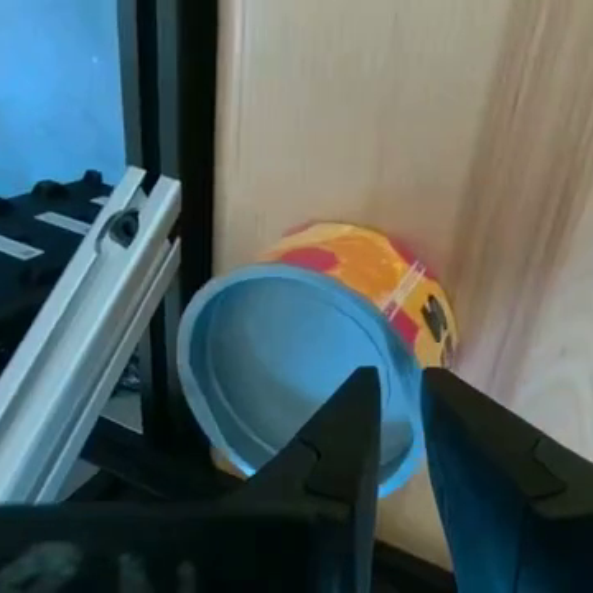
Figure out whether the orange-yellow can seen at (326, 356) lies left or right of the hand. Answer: left
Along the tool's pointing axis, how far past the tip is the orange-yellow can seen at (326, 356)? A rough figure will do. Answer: 2 centimetres
